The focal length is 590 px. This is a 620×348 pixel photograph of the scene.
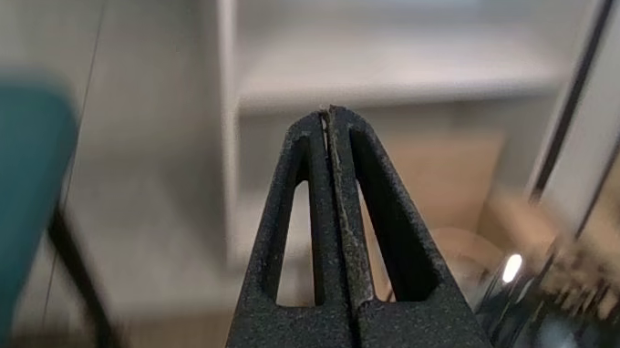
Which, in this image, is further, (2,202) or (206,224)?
(206,224)

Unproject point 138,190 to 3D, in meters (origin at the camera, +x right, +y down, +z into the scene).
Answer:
(-0.414, 0.039, 1.394)

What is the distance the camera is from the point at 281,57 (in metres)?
0.976

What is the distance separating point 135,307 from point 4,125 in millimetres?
688

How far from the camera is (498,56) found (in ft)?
3.331

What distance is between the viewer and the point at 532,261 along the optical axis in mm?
976

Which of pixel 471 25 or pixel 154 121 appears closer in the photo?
pixel 471 25

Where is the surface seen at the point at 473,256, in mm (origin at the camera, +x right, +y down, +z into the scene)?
(287, 143, 1045)

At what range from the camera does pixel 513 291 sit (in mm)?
806

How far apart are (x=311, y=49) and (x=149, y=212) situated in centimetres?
58.5

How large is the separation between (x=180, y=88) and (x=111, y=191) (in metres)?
0.483

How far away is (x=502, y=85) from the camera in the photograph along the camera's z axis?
3.180 feet

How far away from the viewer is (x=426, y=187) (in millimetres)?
1068

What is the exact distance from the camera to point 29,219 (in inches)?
18.93

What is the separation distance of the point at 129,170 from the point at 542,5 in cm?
99.9

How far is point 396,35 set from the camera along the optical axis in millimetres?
1051

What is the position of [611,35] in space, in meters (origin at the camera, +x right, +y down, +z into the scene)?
(0.467, -0.215, 0.912)

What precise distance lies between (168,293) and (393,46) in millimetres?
647

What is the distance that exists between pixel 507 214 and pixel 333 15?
48.6 cm

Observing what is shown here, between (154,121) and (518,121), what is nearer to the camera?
(518,121)

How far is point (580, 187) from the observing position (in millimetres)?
1014

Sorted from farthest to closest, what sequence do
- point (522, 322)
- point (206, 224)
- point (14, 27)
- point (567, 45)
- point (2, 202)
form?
point (14, 27) > point (206, 224) > point (567, 45) > point (522, 322) > point (2, 202)

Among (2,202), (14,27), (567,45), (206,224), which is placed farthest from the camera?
(14,27)
